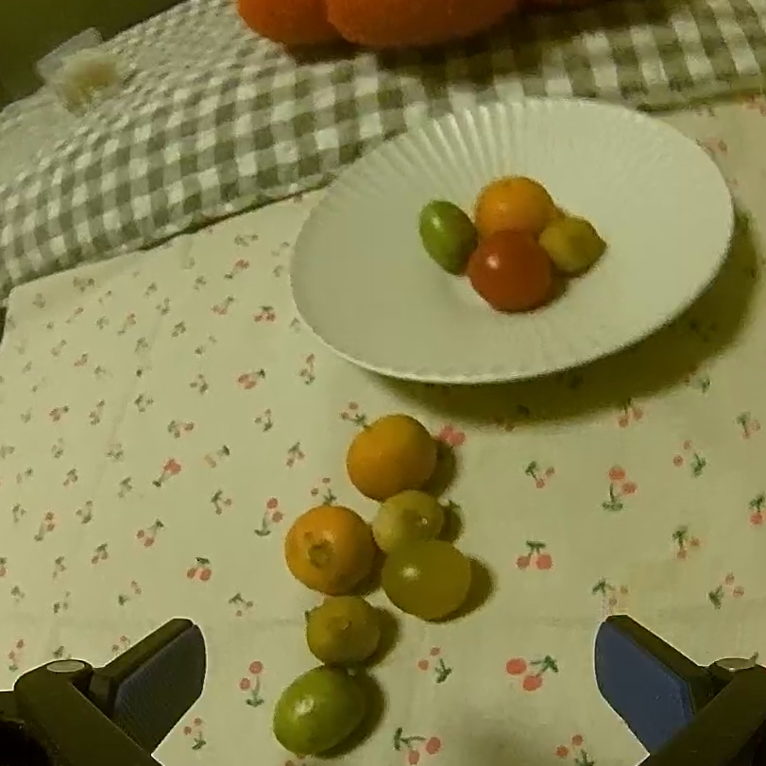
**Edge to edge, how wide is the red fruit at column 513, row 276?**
3.6 centimeters

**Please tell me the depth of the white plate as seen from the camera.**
33.4 centimeters

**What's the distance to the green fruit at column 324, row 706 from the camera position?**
22.8 centimeters

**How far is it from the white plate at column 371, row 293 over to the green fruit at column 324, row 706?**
19.6 centimeters

